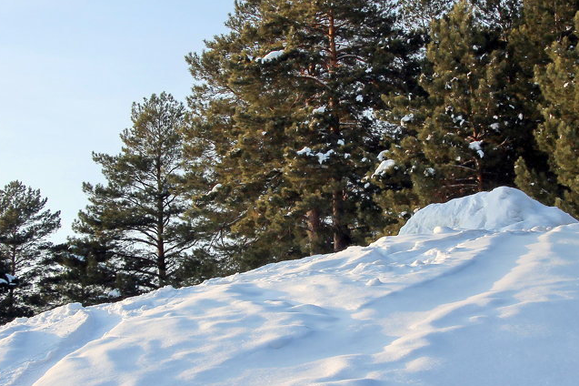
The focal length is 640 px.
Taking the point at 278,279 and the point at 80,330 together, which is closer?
the point at 80,330

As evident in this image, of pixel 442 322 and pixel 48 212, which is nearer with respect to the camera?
pixel 442 322

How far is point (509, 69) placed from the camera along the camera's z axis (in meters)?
17.7

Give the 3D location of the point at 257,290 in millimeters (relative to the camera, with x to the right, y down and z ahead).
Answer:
(-391, 1222, 7973)

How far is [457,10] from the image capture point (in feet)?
57.2

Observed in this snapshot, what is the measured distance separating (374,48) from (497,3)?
4219mm

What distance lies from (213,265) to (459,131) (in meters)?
9.85

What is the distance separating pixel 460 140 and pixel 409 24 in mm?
6886

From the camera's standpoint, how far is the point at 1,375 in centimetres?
609

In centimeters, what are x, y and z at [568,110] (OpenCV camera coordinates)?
(651, -192, 1475)

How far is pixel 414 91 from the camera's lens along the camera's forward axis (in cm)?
1966

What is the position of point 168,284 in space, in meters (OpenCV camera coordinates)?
(-4.41, 3.37, 23.67)

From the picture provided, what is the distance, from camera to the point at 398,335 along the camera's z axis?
224 inches

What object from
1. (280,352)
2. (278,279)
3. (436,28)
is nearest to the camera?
(280,352)

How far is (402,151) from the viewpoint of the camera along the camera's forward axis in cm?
1731

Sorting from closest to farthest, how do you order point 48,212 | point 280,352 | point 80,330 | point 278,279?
point 280,352 → point 80,330 → point 278,279 → point 48,212

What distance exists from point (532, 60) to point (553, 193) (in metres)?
4.06

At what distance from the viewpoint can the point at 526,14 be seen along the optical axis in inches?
684

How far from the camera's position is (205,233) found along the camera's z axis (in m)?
22.5

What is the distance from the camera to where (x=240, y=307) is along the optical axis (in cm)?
706

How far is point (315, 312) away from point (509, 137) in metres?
12.1

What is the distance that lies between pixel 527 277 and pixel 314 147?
12089 mm

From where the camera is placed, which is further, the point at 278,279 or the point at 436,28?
the point at 436,28
